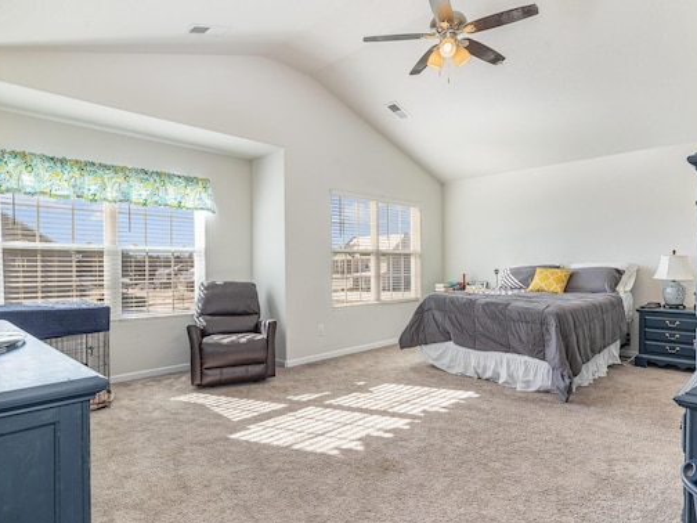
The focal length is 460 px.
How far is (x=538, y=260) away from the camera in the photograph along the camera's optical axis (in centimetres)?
594

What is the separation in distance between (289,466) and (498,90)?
4068 millimetres

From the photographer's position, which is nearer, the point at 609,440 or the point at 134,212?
the point at 609,440

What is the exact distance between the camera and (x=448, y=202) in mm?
6969

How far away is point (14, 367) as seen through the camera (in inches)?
41.2

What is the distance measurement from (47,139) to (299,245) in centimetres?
246

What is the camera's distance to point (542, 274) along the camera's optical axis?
529cm

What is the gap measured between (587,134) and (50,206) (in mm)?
5480

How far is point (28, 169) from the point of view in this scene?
12.5ft

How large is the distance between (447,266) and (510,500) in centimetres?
508

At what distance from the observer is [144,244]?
464 cm

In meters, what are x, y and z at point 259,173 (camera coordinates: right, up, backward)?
(-1.02, 1.01, -5.29)

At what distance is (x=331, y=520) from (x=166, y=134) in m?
3.89

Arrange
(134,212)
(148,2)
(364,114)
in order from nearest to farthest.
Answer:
(148,2), (134,212), (364,114)

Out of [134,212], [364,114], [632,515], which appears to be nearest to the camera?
[632,515]

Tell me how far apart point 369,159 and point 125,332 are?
347cm

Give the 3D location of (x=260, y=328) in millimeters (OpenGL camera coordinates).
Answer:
(-859, -660, -4477)

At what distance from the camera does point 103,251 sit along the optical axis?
439cm

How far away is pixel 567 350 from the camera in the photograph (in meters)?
3.55

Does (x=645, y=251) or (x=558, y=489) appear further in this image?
(x=645, y=251)

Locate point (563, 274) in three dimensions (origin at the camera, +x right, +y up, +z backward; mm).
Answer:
(2470, -152, -5165)

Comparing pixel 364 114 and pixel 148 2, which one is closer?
pixel 148 2

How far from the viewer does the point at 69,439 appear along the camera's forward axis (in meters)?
0.92
